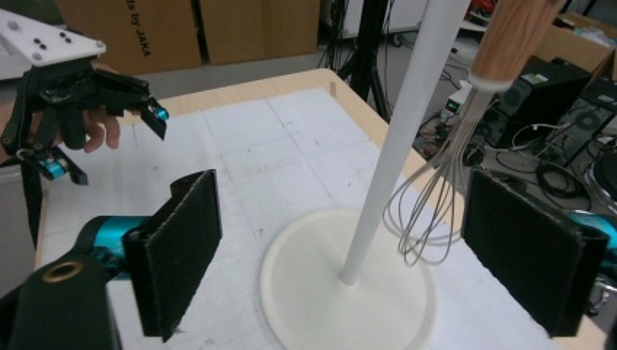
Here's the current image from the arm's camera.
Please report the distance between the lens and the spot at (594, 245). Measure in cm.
6
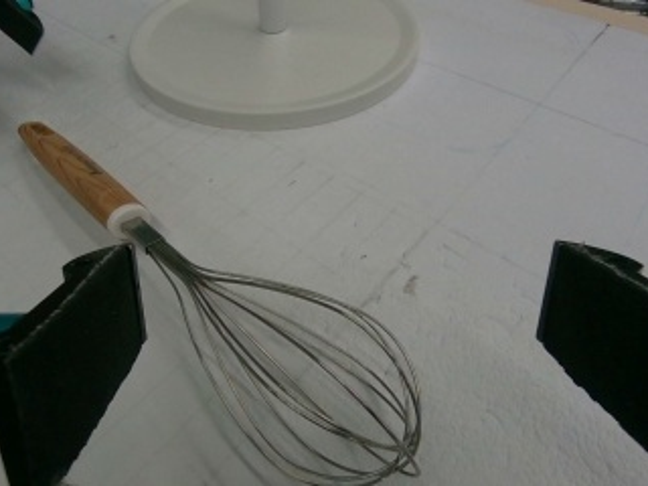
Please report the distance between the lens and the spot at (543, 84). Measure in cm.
29
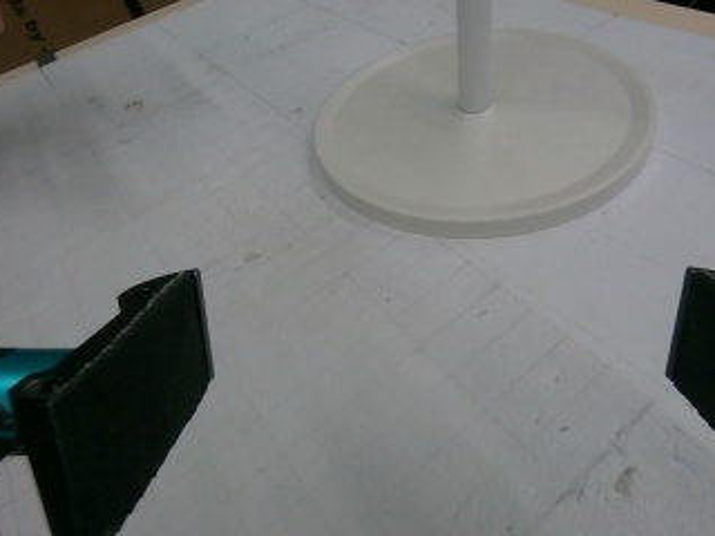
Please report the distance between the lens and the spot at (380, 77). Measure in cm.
35
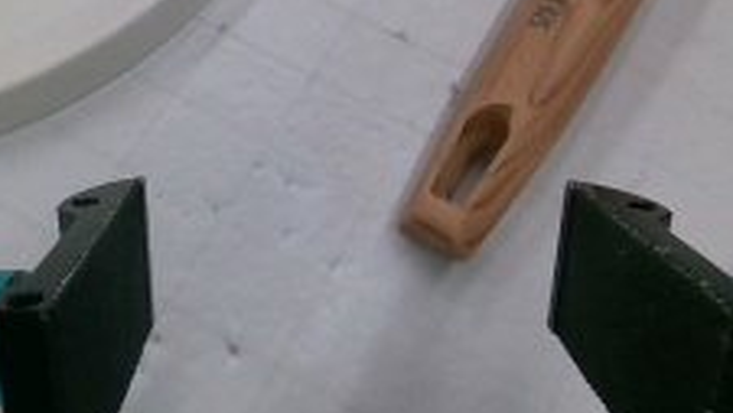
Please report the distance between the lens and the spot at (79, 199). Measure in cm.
9
